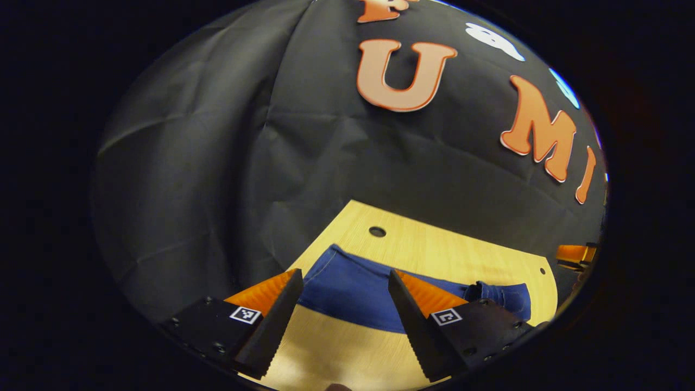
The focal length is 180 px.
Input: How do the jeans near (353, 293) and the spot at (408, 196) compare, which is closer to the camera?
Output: the jeans near (353, 293)
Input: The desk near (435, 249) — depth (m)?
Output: roughly 0.492 m
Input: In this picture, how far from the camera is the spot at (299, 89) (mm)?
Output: roughly 417 mm
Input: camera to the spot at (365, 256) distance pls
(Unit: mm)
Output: roughly 422 mm
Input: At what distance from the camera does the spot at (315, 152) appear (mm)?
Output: roughly 555 mm
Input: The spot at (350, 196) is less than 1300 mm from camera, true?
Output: yes
